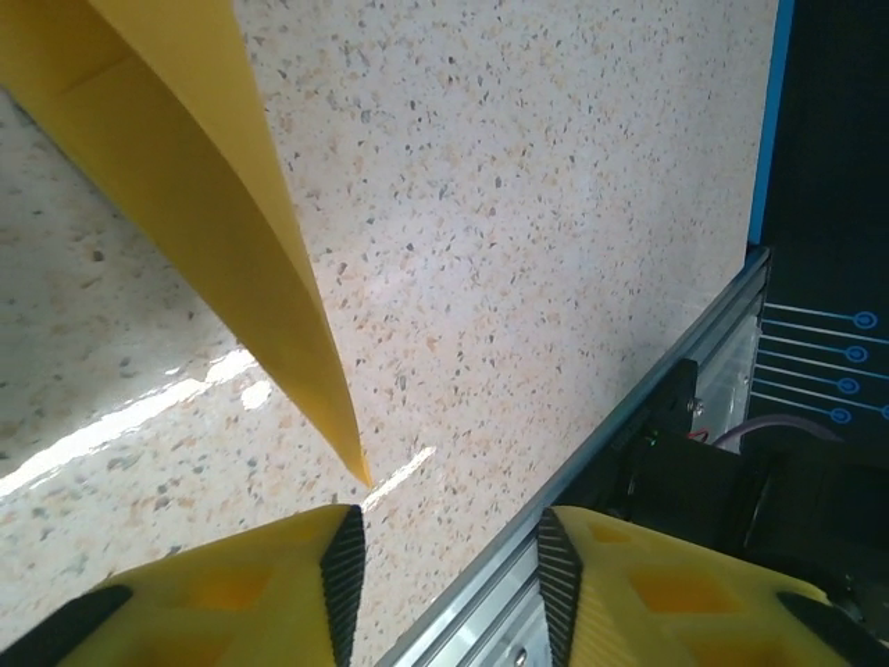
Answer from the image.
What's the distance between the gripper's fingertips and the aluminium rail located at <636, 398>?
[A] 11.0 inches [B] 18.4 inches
A
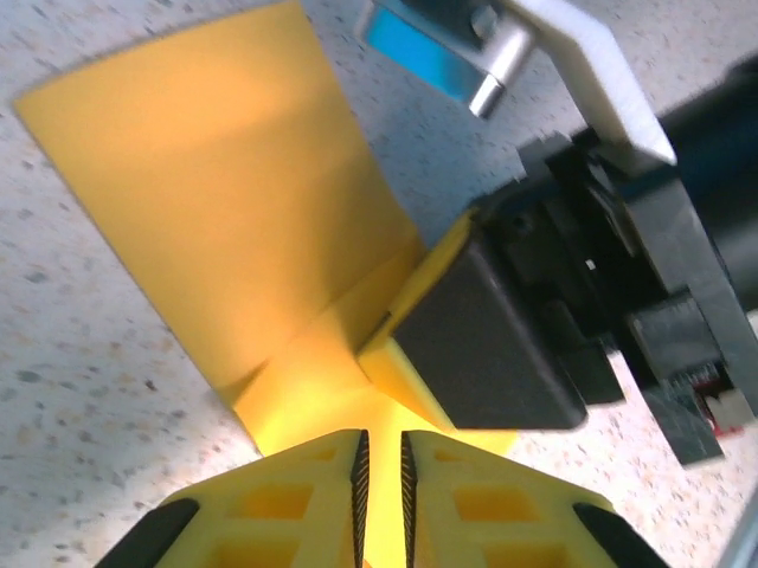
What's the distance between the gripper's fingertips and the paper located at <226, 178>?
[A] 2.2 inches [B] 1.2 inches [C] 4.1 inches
C
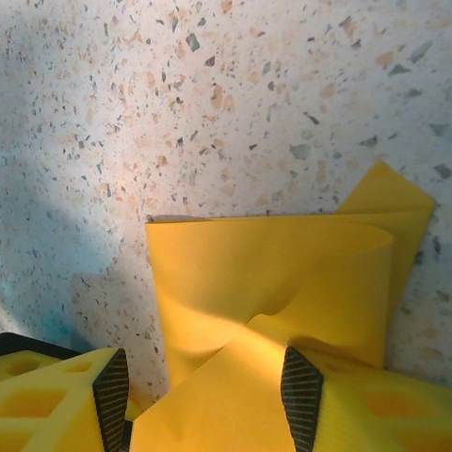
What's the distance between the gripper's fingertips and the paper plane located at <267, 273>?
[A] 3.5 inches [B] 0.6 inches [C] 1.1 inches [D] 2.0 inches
C
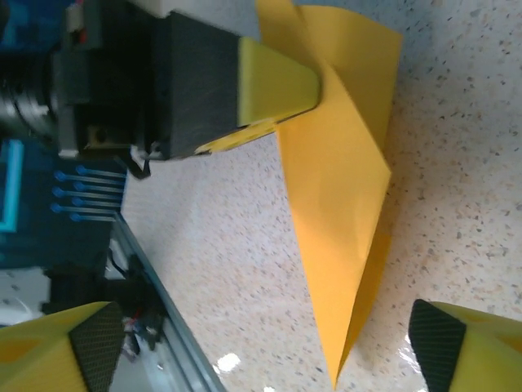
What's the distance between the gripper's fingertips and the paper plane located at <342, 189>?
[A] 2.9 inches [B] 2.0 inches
A
